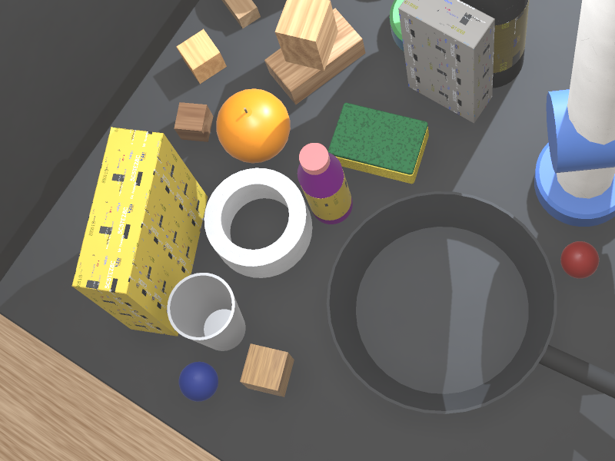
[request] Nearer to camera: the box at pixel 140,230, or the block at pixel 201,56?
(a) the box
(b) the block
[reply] a
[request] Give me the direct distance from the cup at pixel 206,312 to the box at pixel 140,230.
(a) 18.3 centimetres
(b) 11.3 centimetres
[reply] a
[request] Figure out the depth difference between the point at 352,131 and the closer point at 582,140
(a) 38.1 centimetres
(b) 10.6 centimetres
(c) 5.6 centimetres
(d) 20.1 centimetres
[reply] d
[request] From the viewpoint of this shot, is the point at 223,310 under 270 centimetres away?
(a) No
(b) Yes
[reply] b
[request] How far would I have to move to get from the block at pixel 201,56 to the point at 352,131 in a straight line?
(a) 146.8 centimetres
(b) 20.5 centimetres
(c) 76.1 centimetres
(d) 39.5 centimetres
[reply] b
